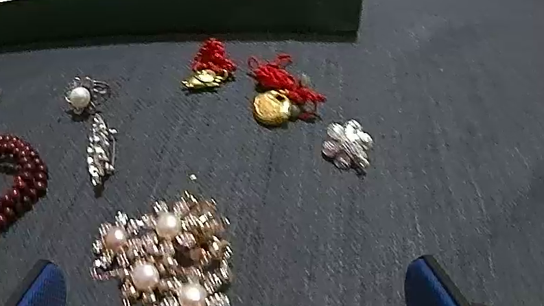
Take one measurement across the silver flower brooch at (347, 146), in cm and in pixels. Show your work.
Actual size ~ 2.2 cm
Edges: (341, 169), (355, 120)
Size in the image = sqrt((355 - 341)**2 + (169 - 120)**2) = 51 px
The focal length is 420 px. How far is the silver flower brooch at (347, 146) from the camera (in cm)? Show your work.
Distance from the camera = focal length * actual size / size in the image = 420 * 2.2 / 51 = 18.1 cm
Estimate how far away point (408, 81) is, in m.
0.22
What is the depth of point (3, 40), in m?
0.27
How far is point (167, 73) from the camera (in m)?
0.24
